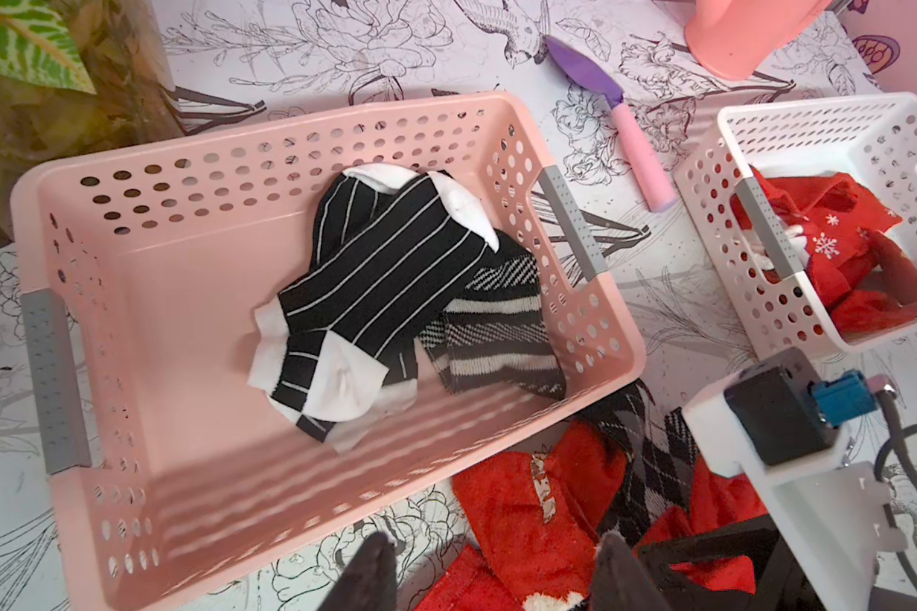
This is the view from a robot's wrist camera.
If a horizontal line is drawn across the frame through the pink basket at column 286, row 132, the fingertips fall below it.
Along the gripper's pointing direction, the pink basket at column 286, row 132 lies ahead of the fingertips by 24.9 centimetres.
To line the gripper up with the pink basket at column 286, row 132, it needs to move 12.9 centimetres to the left.
